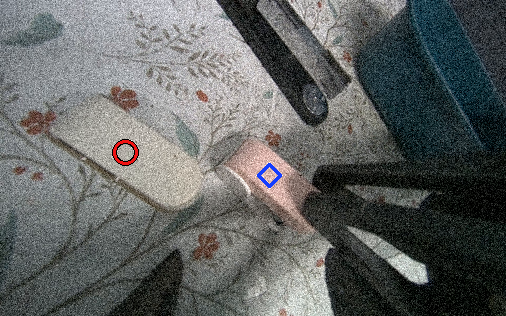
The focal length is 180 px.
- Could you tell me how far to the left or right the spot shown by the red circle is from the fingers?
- 5.0 centimetres left
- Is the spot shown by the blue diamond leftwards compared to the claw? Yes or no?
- no
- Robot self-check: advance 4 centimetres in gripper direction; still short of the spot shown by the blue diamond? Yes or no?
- no
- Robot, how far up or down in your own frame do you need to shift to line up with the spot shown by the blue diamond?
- 3.5 centimetres up
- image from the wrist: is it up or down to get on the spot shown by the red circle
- up
